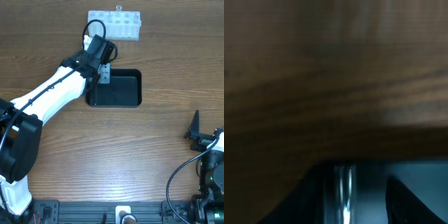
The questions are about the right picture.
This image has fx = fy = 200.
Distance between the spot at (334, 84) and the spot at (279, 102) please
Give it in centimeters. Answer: Close to 4.8 cm.
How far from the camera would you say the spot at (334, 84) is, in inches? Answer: Its depth is about 6.7 in.
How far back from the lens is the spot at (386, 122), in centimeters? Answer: The depth is 16.2 cm.
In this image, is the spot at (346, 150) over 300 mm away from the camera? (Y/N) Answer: N
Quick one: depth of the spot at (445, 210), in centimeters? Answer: Roughly 15.1 cm from the viewpoint.
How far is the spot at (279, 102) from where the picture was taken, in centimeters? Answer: It's about 17.0 cm away.
